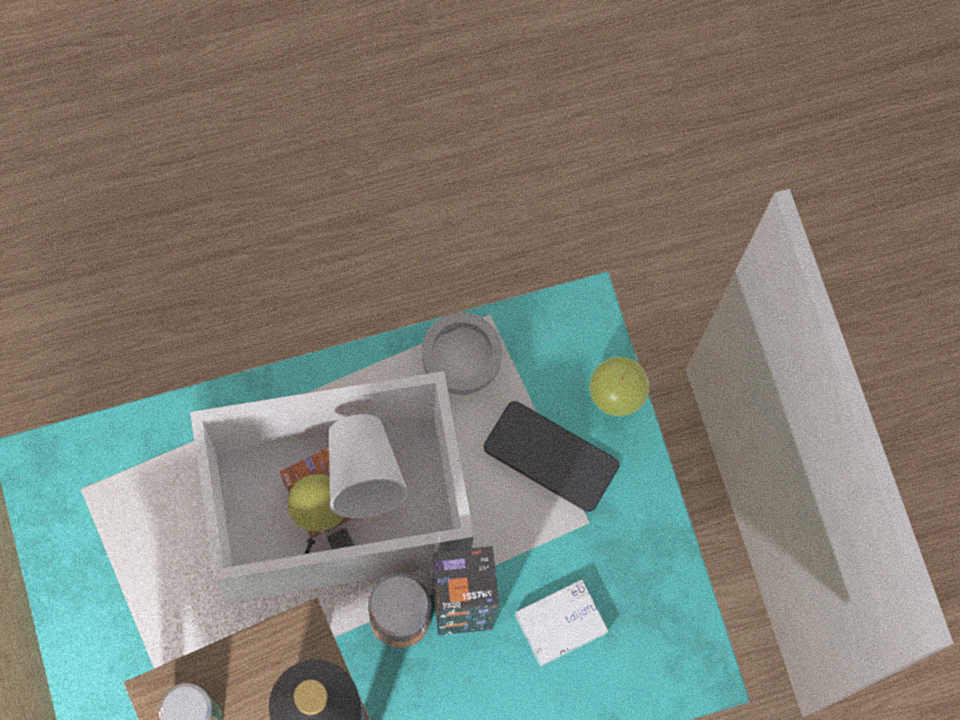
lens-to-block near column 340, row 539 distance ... 238 cm.
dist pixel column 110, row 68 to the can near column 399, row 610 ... 144 cm.
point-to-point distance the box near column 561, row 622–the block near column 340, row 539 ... 29 cm.
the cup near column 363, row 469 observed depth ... 223 cm.
